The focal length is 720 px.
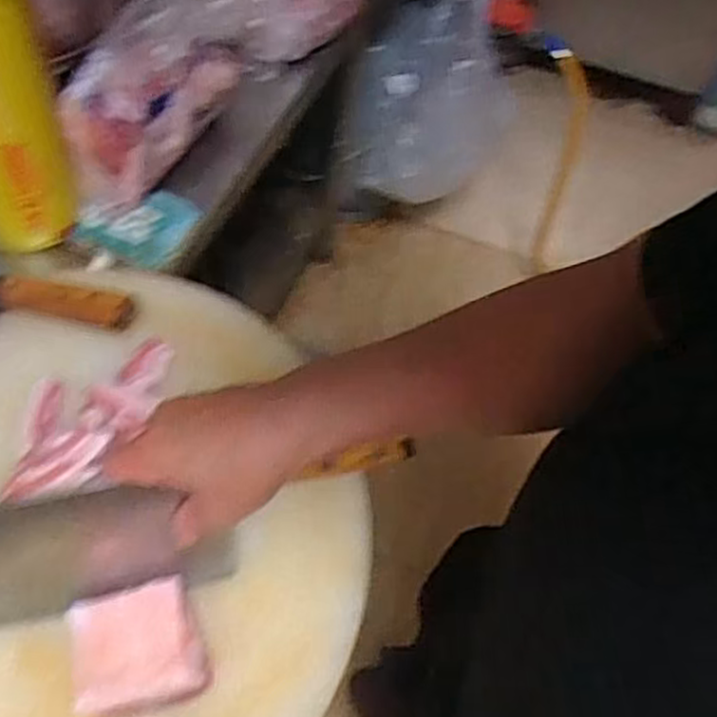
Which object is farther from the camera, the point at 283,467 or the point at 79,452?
the point at 79,452

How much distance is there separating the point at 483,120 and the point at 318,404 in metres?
1.149

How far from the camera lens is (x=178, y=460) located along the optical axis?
1.231 ft

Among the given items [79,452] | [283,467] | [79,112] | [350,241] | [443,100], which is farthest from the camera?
[350,241]

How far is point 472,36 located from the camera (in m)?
1.213

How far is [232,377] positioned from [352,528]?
0.156m

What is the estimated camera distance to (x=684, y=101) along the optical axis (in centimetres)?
193.9

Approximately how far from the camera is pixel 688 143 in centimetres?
201.0

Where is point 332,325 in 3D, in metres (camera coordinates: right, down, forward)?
(-0.055, -0.071, 1.509)

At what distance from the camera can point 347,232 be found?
1.660 metres

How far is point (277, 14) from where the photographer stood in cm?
76.0

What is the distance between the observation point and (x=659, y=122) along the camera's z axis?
1.925 meters

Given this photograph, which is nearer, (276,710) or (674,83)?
(276,710)

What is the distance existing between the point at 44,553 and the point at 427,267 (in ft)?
4.532

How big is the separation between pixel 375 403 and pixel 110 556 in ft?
0.654

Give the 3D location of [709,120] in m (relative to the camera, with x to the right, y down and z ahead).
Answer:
(0.935, -0.641, 1.986)

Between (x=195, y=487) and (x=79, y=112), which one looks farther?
(x=79, y=112)

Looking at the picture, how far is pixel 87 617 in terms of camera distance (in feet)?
1.419

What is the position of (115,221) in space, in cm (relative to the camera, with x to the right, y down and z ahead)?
(-23.4, -13.1, 67.0)

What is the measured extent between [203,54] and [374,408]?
459 mm

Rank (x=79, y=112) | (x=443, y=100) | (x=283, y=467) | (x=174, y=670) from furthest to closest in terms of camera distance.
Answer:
1. (x=443, y=100)
2. (x=79, y=112)
3. (x=174, y=670)
4. (x=283, y=467)

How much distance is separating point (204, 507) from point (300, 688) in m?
0.144

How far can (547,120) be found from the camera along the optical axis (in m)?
1.695
